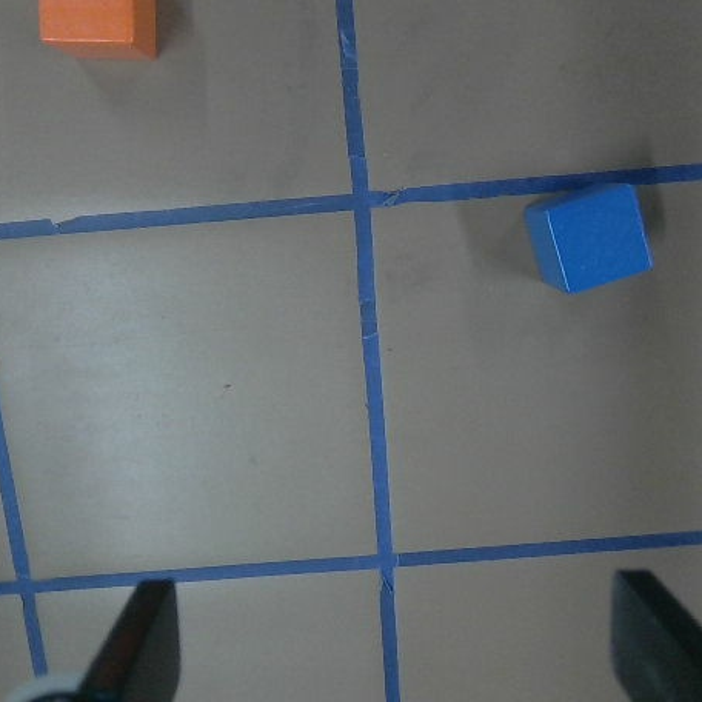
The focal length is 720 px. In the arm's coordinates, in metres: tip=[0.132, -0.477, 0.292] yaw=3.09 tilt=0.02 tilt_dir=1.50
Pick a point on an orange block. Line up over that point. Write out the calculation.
Orange block: at (96, 5)
Where the gripper would land: (360, 367)
Gap right in the picture ≈ -0.132 m
Gap up in the picture ≈ 0.202 m
Picture right, in the arm's axes = (cos(yaw), sin(yaw)) = (cos(3.09), sin(3.09)) = (-0.999, 0.052)
Picture up, in the arm's axes = (-sin(yaw), cos(yaw)) = (-0.052, -0.999)
Move = gap right × picture right + gap up × picture up = -0.132 × (-0.999, 0.052) + 0.202 × (-0.052, -0.999) = (0.121, -0.209) m
Goal = tip + move = (0.132, -0.477) + (0.121, -0.209) = (0.253, -0.686) m
Length of the move = √(0.121² + (-0.209)²) = 0.241 m
Lined up before the move (within 0.02 m)? 0.241 ≥ 0.02, so no
